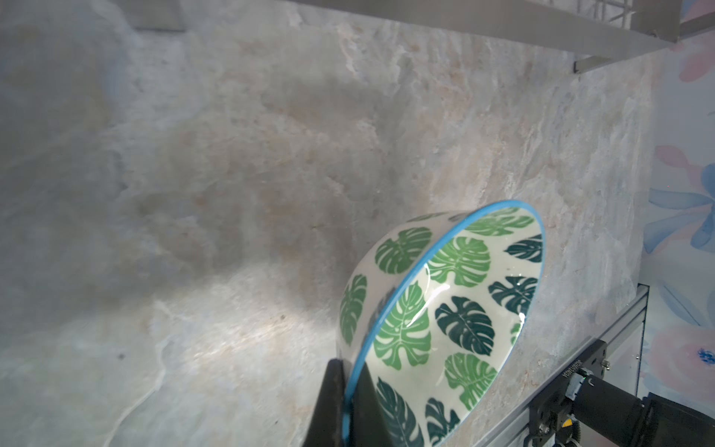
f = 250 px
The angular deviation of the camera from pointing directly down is 30 deg.
